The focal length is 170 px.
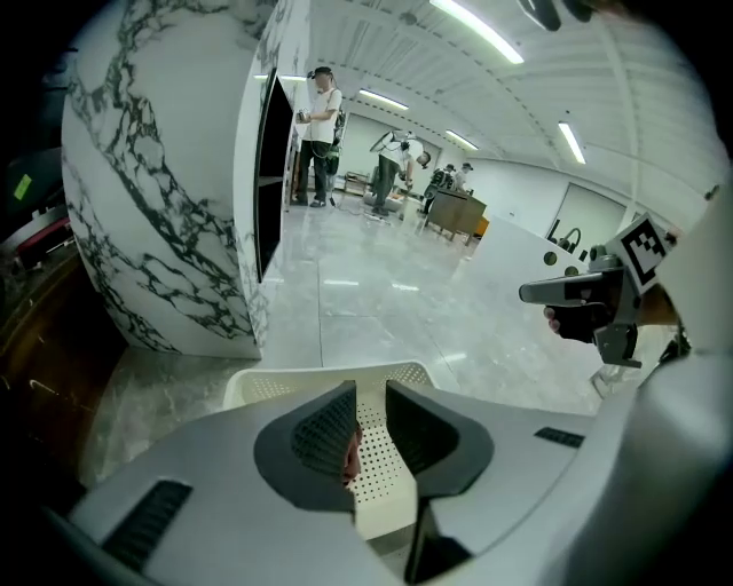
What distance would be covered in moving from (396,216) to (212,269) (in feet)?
10.73

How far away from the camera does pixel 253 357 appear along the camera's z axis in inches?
14.72

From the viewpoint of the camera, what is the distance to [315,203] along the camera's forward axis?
208.1 centimetres

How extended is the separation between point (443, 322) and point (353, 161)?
5957mm

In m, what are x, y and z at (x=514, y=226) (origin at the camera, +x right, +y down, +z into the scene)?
(1.283, -0.608, 1.244)

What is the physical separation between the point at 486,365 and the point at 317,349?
0.61 meters

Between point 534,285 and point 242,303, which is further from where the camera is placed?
point 242,303

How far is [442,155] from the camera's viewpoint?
180.42 inches

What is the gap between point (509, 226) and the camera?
130.2 cm

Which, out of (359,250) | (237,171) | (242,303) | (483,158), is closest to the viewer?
(237,171)

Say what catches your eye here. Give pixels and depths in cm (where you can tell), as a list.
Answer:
- basket (276, 385): 24.8 cm
- marble-patterned counter (162, 193)

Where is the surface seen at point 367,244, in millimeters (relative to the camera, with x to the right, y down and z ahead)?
(-34, -379, 1307)

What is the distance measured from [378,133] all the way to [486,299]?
589.2 cm

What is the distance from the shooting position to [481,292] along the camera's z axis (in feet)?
3.86

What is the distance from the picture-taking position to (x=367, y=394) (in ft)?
1.09

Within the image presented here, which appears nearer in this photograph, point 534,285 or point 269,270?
point 534,285

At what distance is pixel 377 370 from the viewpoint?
301 mm

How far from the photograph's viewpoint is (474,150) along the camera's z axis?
13.599 ft
